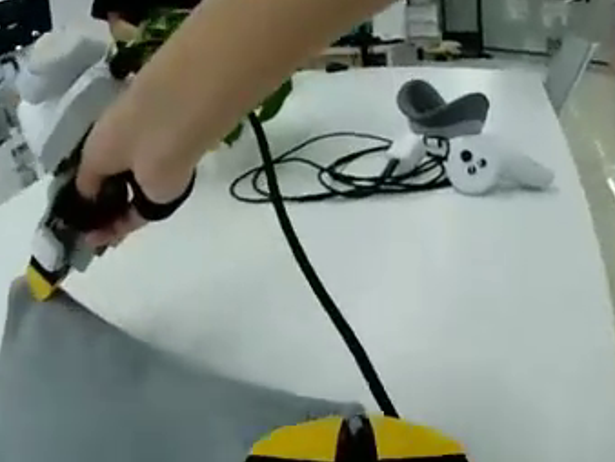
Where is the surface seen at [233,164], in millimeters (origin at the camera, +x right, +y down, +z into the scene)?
(-126, -111, 639)

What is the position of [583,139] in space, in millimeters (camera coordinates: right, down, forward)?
(2453, -873, 2776)

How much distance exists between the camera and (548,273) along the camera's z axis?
289mm

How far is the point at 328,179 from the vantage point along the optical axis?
525mm

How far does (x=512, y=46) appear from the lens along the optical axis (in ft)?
17.131

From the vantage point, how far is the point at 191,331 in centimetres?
30.1

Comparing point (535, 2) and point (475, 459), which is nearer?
point (475, 459)

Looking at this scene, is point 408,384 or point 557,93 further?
point 557,93

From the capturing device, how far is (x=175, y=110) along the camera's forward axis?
0.507 ft

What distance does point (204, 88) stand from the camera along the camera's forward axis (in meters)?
0.145

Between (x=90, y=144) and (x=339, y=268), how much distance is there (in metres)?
0.235

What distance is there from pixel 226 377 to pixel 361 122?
24.54 inches

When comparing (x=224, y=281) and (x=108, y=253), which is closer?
(x=224, y=281)

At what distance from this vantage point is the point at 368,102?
35.95 inches

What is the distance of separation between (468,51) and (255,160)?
6368 mm

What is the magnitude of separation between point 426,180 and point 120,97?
1.274 feet

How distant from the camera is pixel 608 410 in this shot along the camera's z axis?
167 millimetres
